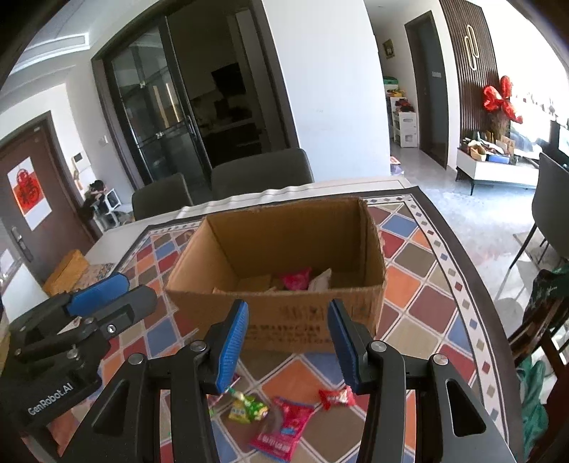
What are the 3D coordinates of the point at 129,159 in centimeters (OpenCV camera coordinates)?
(-142.9, -77.5, 148.9)

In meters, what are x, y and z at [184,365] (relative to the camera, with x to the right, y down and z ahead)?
(-0.037, 0.043, 0.063)

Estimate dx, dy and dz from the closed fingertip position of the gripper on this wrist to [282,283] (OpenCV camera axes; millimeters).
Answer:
(-10, 26, 228)

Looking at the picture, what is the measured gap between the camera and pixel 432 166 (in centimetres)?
222.8

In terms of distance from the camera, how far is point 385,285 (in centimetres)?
16.2

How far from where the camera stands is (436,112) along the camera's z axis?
2059 mm

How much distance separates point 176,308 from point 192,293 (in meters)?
0.238

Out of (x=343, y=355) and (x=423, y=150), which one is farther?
(x=423, y=150)

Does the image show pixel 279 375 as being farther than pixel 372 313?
Yes

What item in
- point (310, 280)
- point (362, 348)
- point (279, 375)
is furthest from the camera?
point (310, 280)

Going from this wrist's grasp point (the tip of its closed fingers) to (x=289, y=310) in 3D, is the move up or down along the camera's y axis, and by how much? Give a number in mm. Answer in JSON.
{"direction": "down", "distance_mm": 21}

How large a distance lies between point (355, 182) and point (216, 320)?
562 mm

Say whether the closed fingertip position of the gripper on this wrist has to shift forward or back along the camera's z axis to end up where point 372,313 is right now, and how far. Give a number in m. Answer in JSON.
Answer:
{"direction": "forward", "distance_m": 0.051}

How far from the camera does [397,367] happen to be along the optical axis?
61 mm

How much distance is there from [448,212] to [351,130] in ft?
3.738

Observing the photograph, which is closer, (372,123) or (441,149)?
(372,123)

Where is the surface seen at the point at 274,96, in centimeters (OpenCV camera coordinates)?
(-8.7, -96.3, 118.8)

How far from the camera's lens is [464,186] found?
1.747 m

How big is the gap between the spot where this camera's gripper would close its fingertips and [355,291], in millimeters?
61

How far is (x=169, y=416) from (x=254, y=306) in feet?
0.808

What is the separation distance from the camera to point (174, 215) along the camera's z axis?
0.759 meters

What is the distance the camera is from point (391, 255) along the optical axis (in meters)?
0.372

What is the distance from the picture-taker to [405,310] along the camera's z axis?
0.283 metres

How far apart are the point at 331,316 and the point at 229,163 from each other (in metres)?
0.745

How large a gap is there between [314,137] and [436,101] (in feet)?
7.609

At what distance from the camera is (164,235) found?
2.129 ft

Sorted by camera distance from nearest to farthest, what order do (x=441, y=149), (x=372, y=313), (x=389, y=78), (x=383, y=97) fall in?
(x=372, y=313), (x=383, y=97), (x=441, y=149), (x=389, y=78)
